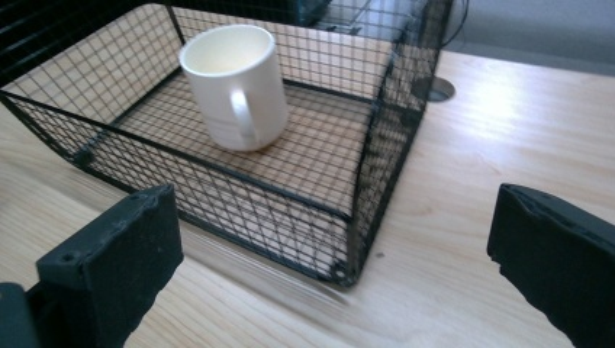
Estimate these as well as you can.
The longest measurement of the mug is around 12 cm.
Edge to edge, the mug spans 8 cm.
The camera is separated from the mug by 25 cm.
